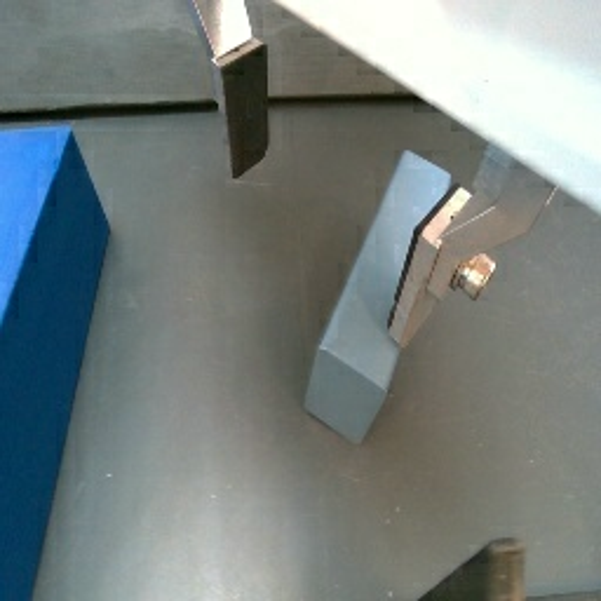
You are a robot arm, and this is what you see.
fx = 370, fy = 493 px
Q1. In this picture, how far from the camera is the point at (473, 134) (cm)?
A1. approximately 26.5 centimetres

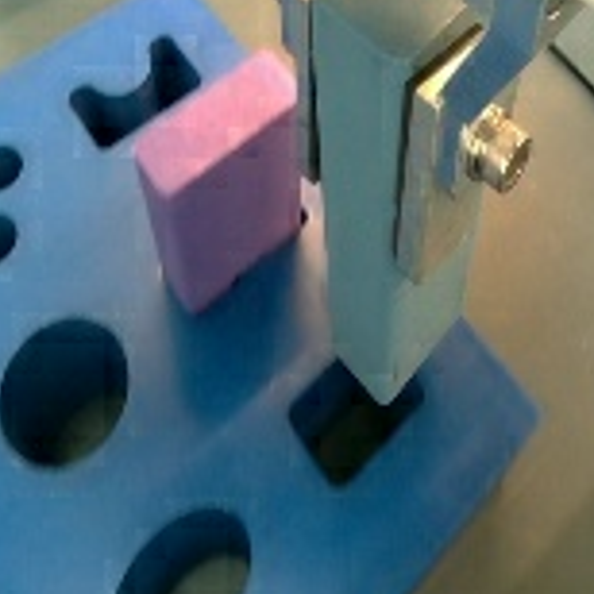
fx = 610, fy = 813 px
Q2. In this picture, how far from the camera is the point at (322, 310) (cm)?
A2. approximately 22.2 centimetres

